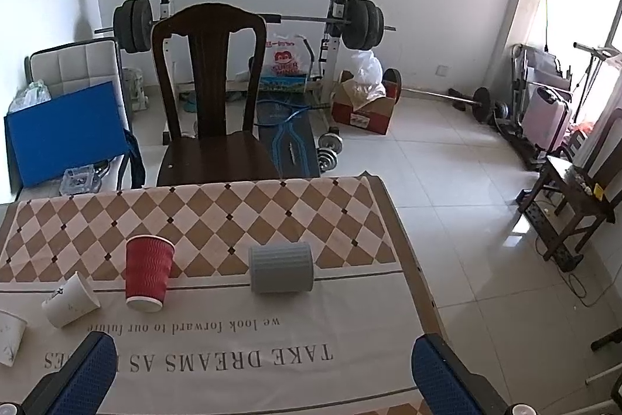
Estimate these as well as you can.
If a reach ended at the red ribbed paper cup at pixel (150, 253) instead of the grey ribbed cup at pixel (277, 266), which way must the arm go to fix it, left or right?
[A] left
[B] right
B

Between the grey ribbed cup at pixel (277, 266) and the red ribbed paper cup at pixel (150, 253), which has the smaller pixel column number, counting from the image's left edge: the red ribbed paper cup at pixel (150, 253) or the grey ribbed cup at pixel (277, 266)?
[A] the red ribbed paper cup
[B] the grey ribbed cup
A

